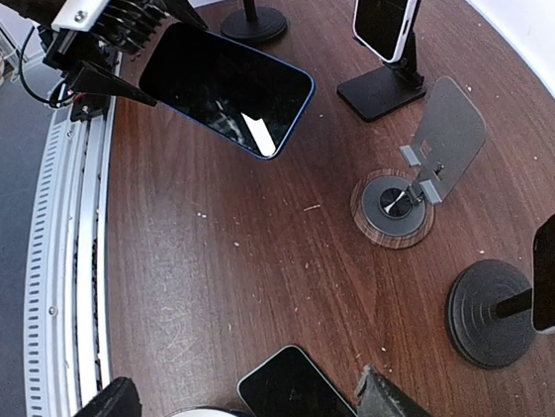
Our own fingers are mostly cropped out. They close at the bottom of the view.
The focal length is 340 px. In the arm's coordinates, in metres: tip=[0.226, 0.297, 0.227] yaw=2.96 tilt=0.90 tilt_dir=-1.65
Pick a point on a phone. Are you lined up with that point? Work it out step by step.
Phone: at (243, 94)
Going straight down, the gripper lands at: (280, 384)
Gap right in the picture: about -0.006 m
Gap up in the picture: about 0.181 m
Picture right, in the arm's axes = (cos(yaw), sin(yaw)) = (cos(2.96), sin(2.96)) = (-0.984, 0.181)
Picture up, in the arm's axes = (-sin(yaw), cos(yaw)) = (-0.181, -0.984)
Move = gap right * picture right + gap up * picture up = -0.006 * (-0.984, 0.181) + 0.181 * (-0.181, -0.984) = (-0.027, -0.179) m
Target = tip + move = (0.226, 0.297) + (-0.027, -0.179) = (0.199, 0.118) m
Distance to move = sqrt((-0.027)^2 + (-0.179)^2) = 0.181 m
Lined up (within 0.02 m)? 0.181 >= 0.02, so no
